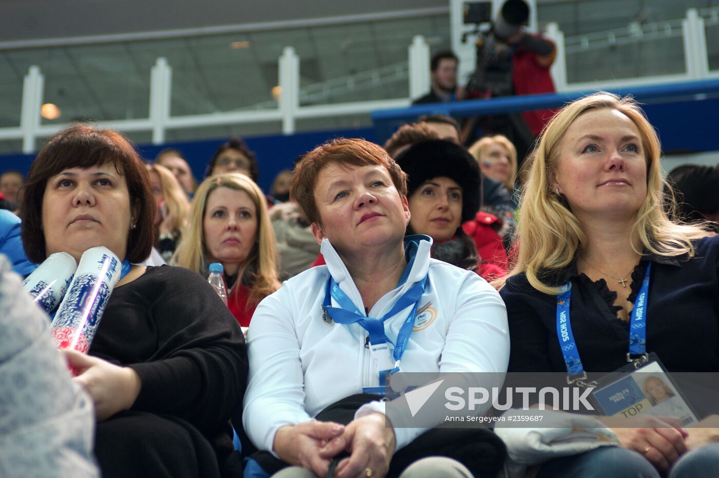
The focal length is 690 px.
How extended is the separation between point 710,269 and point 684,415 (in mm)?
449

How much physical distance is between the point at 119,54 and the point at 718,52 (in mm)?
7016

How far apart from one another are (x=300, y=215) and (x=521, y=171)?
128 cm

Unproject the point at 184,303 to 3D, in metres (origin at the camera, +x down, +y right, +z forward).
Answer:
(0.17, -0.46, 1.81)

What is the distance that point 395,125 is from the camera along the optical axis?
4742 mm

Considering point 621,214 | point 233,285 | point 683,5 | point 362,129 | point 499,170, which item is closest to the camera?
point 621,214

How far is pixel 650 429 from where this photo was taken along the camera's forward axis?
151cm

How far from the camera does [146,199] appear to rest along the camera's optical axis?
2.13m

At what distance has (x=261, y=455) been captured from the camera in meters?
1.61

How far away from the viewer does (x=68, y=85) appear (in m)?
8.54

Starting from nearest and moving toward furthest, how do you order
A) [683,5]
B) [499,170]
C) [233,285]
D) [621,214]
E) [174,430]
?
[174,430]
[621,214]
[233,285]
[499,170]
[683,5]

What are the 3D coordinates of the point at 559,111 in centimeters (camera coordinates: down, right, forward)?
(-43, 67, 231)

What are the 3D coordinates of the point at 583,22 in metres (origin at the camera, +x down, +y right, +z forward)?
(-2.44, 2.53, 7.80)

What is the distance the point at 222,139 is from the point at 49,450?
6.14 meters

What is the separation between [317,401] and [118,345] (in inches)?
20.4

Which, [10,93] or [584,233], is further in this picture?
[10,93]

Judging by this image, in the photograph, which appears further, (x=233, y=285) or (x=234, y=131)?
(x=234, y=131)

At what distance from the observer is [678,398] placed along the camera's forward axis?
5.20 ft

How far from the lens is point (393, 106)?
7.90 metres

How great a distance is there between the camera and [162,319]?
5.90ft

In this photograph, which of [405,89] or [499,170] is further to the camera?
[405,89]

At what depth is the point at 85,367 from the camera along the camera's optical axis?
1.45m

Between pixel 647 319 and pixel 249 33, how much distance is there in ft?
25.0
